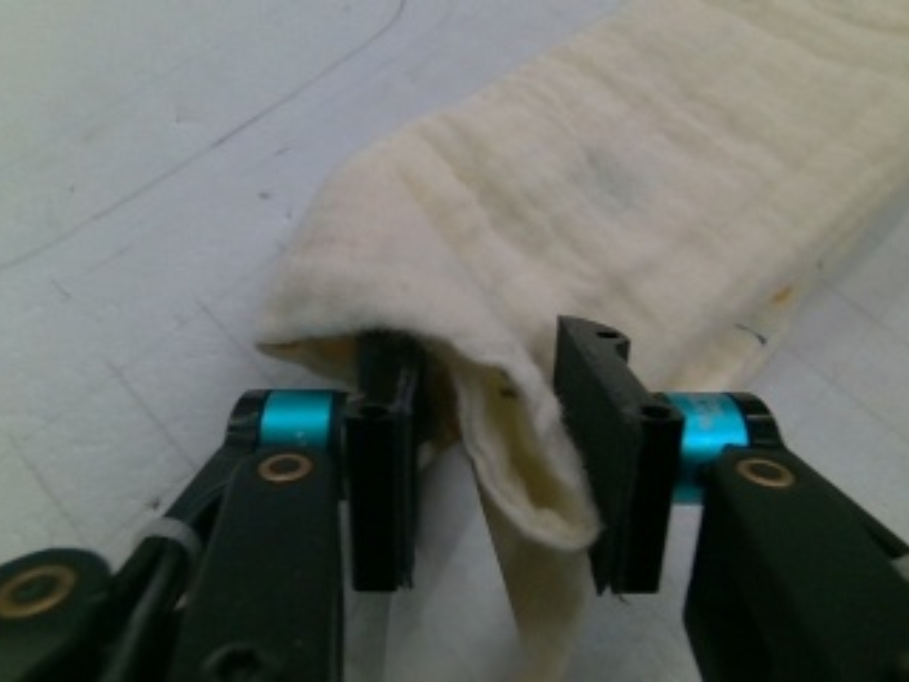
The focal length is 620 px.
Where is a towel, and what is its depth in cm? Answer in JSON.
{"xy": [646, 188], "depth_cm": 10.3}
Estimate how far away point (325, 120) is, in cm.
14.4
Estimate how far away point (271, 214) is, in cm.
13.1
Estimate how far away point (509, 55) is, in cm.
15.6
